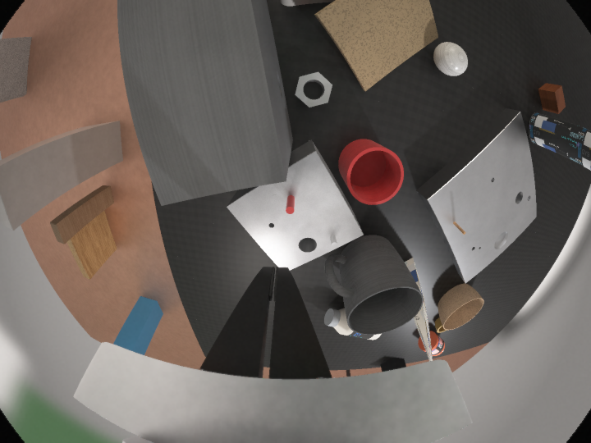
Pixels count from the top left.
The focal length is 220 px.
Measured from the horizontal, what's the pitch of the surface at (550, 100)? 90 deg.
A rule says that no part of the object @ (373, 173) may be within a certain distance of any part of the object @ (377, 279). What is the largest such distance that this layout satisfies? 6.6 centimeters.
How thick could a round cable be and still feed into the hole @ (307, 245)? 1.8 centimeters.
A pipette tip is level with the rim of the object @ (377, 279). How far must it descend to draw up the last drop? 9.3 centimeters.
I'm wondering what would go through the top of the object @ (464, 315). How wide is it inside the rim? 9.8 centimeters.
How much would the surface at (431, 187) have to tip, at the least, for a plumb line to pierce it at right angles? 90 deg.
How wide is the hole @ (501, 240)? 3.7 centimeters.
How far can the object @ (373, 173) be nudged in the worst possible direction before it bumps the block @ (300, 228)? 0.8 centimeters.
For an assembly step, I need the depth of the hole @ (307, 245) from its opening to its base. 2.2 centimeters.
